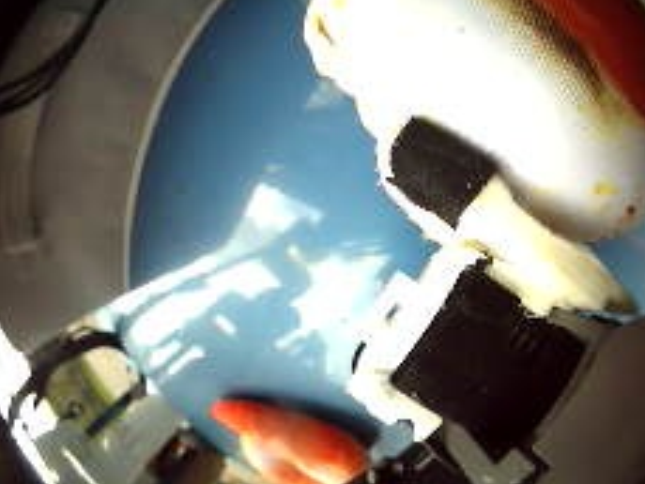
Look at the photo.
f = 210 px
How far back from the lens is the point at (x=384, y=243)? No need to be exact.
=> 4 inches.
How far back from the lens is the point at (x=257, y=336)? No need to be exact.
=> 5 inches.
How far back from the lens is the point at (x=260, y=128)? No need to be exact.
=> 4 inches.
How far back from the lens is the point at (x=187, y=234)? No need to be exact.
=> 5 inches.
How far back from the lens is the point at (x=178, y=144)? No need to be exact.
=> 4 inches.
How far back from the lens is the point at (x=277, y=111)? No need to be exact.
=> 4 inches.
